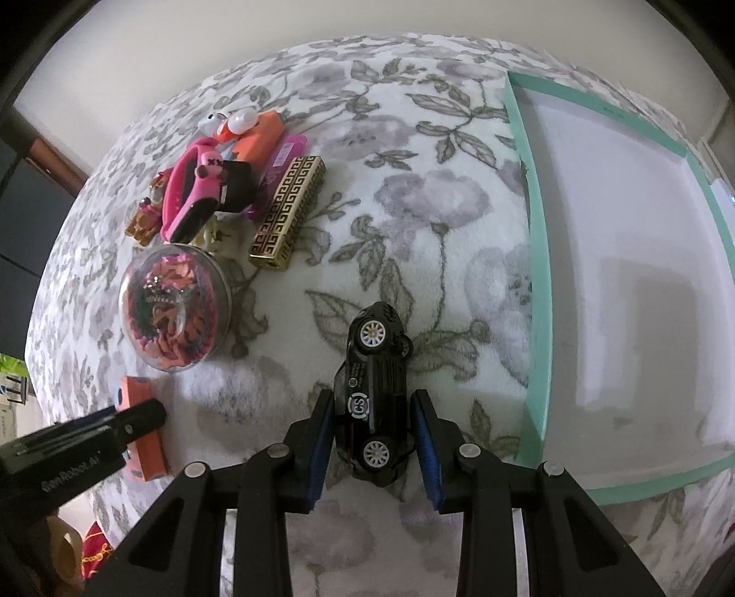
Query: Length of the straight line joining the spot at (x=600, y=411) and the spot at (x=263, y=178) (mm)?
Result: 251 millimetres
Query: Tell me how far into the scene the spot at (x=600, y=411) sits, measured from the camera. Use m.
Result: 0.104 metres
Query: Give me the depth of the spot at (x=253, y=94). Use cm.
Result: 24.0 centimetres
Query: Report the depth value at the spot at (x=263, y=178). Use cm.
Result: 17.0 centimetres
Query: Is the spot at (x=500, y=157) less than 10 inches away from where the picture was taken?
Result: yes
